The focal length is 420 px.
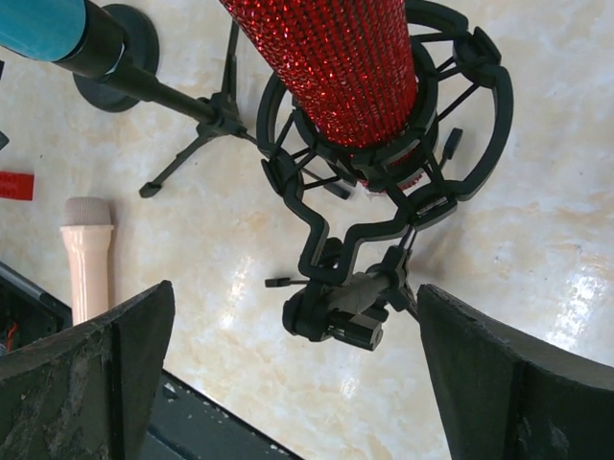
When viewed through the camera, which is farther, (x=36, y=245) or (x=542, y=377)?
(x=36, y=245)

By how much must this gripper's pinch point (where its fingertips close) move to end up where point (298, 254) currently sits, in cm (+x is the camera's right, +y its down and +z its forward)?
(-0.3, 0.0, 21.2)

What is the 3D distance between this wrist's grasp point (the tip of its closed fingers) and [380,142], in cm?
6.1

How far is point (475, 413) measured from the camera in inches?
3.82

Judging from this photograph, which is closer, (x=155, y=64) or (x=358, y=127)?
(x=358, y=127)

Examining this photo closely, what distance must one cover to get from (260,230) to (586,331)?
261 mm

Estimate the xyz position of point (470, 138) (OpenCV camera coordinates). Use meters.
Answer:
(0.122, -0.068, 0.309)

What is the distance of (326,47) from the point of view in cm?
10.5

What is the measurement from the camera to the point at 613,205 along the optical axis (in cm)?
27.4

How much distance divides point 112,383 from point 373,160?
10.6 centimetres

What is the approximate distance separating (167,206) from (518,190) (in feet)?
1.03

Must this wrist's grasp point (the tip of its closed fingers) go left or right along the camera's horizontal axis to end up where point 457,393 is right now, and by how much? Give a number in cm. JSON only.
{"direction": "right", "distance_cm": 4.3}

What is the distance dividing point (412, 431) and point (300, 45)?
31.2 cm

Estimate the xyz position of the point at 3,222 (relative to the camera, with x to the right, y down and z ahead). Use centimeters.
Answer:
(-38.1, -0.9, 51.4)

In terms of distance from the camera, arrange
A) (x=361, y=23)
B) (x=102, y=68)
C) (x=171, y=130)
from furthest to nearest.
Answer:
1. (x=171, y=130)
2. (x=102, y=68)
3. (x=361, y=23)

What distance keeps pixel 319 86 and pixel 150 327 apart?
0.09 meters

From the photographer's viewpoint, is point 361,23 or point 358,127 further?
point 358,127

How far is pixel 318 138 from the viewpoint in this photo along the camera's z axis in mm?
156

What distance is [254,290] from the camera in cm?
37.8

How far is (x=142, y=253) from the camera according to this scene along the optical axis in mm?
427

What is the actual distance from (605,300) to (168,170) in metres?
0.37

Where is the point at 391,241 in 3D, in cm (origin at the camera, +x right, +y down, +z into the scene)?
(6.7, 0.9, 32.8)

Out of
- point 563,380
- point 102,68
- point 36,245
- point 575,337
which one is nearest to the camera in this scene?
point 563,380

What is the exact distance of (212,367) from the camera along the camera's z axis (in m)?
0.40

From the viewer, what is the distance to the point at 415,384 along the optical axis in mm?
323

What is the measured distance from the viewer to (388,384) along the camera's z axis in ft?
1.09

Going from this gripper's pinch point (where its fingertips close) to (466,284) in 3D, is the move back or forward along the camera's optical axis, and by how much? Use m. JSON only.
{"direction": "forward", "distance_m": 0.160}
